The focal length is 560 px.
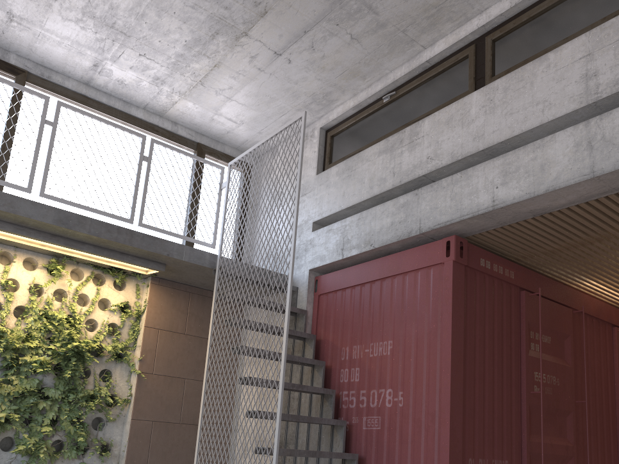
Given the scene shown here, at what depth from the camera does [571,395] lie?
213 inches

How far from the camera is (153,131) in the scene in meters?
7.04

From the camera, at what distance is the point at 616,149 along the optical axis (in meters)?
3.79

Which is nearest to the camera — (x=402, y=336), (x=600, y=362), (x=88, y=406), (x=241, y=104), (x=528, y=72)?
(x=528, y=72)

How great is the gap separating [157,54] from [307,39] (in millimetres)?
1581

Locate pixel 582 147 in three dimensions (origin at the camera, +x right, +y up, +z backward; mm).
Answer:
(1886, 576, -3993)

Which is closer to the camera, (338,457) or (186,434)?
(338,457)

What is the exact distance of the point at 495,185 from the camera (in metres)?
4.49

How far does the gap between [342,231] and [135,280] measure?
95.2 inches

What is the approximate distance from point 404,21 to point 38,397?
4.94m

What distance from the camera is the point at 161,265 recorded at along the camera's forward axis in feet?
19.1

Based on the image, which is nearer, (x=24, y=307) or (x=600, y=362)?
(x=24, y=307)

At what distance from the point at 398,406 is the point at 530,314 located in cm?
160

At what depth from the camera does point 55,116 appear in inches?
208

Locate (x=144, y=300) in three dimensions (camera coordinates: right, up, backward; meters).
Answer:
(-1.85, -0.77, -6.28)

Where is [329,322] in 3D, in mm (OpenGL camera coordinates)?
(206, -949, -5838)

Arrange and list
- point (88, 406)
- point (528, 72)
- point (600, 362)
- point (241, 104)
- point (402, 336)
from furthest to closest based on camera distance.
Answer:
point (241, 104) → point (600, 362) → point (88, 406) → point (402, 336) → point (528, 72)

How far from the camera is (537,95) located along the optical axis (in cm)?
444

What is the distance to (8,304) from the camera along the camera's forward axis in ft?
18.0

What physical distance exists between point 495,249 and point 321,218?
1929 mm

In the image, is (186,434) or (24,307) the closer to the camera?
(24,307)

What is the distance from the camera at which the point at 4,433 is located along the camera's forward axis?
5.15m

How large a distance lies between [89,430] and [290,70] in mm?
4270
